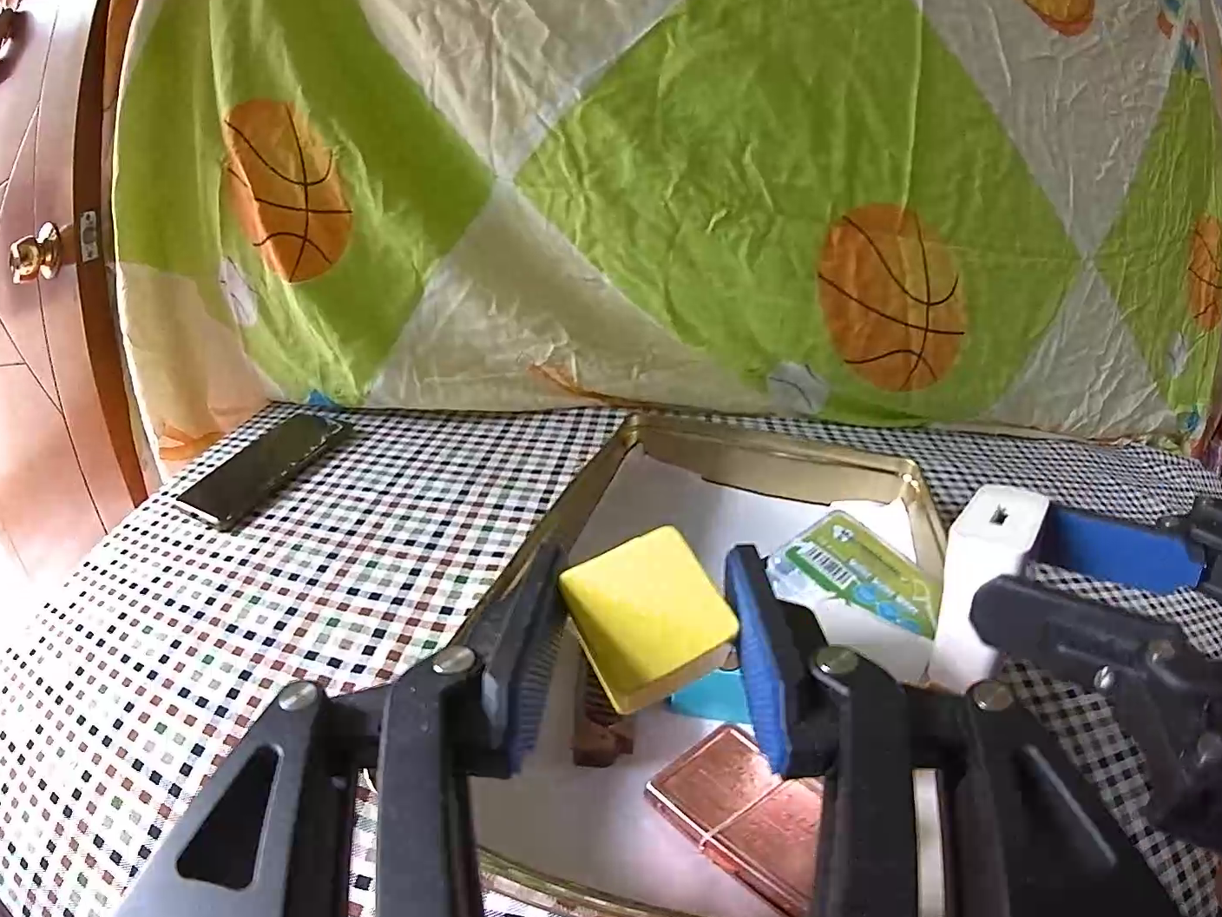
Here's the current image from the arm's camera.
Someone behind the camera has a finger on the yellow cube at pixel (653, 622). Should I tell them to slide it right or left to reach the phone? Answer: Left
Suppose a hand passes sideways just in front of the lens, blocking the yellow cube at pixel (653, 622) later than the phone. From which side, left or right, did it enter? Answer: Left
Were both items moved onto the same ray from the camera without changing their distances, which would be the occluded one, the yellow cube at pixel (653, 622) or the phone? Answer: The phone
